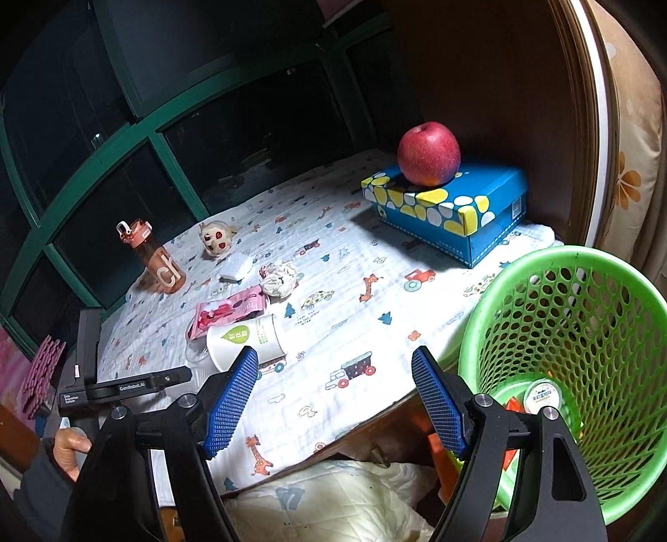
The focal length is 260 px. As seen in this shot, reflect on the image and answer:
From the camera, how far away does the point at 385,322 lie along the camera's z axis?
11.15 inches

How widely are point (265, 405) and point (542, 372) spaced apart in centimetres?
40.7

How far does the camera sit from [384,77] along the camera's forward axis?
1.812 ft

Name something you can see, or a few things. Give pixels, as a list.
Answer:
- green basket (600,334)

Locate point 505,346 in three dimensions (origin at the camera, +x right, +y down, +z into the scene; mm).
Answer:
(211, 77, 255)

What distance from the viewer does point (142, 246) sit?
49.2 cm

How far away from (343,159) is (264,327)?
70.0 cm

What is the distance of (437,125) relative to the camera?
26.0 cm

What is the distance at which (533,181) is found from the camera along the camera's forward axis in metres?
0.25

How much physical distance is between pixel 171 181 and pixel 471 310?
841 mm

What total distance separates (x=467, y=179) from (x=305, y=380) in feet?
1.04

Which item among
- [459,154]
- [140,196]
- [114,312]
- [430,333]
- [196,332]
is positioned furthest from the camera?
[114,312]

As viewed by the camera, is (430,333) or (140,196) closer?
(430,333)

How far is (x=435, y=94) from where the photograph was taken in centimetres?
31.9

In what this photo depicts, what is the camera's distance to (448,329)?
23.7 cm

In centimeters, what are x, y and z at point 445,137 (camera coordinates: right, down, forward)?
(13.7, -17.9, 25.5)

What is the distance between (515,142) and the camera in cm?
24.6

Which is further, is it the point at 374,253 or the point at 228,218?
the point at 228,218
